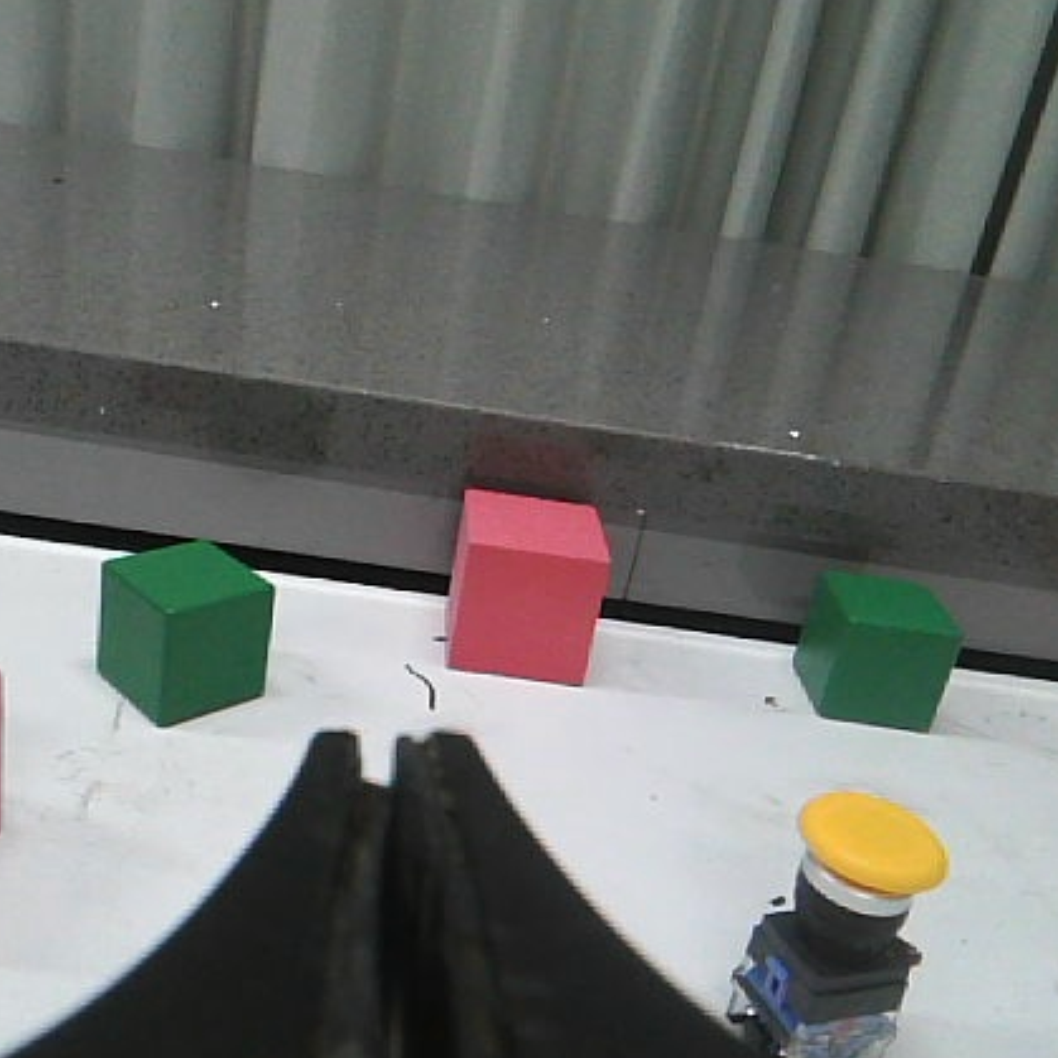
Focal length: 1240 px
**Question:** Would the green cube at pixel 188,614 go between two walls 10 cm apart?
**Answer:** Yes

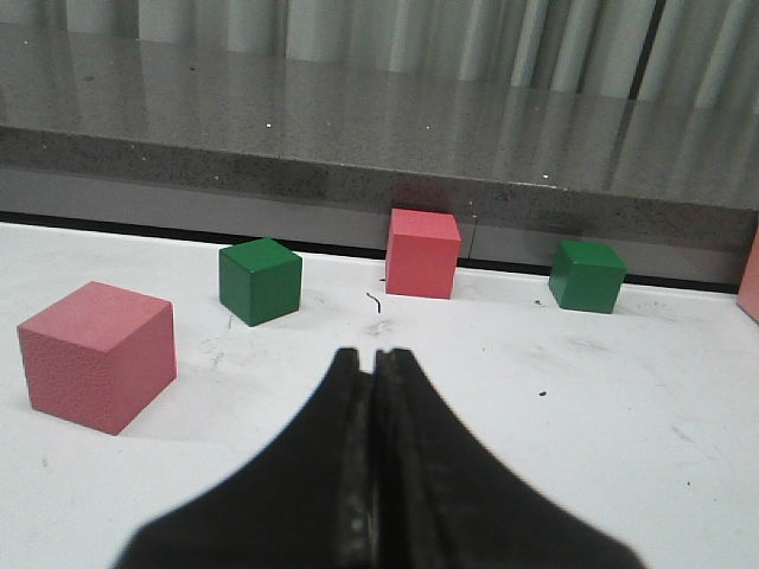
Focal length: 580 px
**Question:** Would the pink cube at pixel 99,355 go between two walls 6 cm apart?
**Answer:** No

